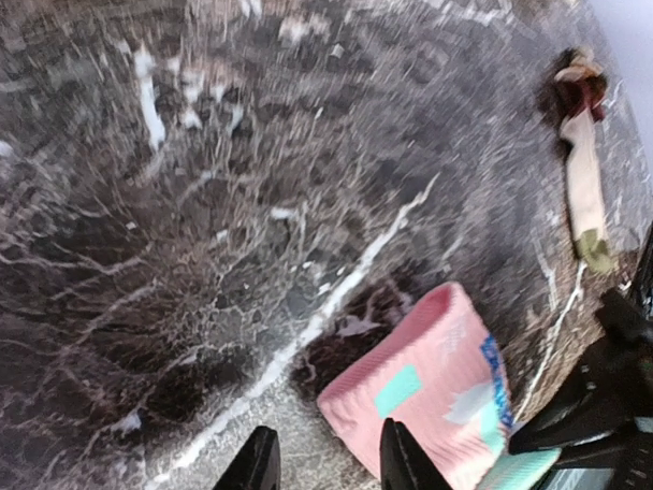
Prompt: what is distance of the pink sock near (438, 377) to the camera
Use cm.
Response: about 14.1 centimeters

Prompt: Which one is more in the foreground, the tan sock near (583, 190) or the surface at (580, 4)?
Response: the tan sock near (583, 190)

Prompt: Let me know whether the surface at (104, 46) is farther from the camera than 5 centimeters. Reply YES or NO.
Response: YES

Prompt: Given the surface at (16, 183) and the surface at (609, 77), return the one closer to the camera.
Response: the surface at (16, 183)

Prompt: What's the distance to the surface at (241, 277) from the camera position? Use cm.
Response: about 12.8 centimeters

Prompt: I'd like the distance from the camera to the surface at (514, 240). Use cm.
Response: about 21.2 centimeters

